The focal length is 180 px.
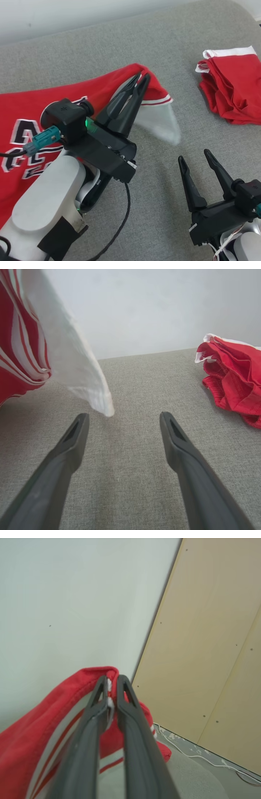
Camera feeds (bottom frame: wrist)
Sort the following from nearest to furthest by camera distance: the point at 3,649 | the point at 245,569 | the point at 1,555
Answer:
1. the point at 1,555
2. the point at 3,649
3. the point at 245,569

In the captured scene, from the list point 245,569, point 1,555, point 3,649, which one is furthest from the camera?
point 245,569

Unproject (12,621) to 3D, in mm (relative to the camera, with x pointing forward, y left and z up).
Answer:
(400, 291, 115)

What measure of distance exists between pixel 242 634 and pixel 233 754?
566 mm

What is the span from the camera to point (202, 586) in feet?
2.821

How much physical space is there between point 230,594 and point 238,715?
1.812 feet

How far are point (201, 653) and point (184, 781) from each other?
617mm

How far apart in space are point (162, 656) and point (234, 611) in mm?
369

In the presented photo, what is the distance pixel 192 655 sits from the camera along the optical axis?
898 millimetres

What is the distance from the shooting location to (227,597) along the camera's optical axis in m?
0.833

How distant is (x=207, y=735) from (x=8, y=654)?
3.050 feet

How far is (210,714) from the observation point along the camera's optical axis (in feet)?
2.966

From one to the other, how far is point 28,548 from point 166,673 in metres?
0.778

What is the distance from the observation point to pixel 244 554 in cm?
79.5

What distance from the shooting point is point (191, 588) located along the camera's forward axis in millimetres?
874

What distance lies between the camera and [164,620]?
92.6cm

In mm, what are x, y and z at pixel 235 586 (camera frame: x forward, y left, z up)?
(821, -465, 366)

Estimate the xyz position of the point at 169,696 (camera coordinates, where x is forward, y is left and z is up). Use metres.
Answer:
(0.958, -0.196, -0.144)

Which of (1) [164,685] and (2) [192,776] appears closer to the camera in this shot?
(2) [192,776]

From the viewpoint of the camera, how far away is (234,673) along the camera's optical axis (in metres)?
0.851

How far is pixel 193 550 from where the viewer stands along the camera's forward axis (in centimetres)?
85.9

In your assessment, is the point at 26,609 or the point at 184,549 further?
the point at 184,549
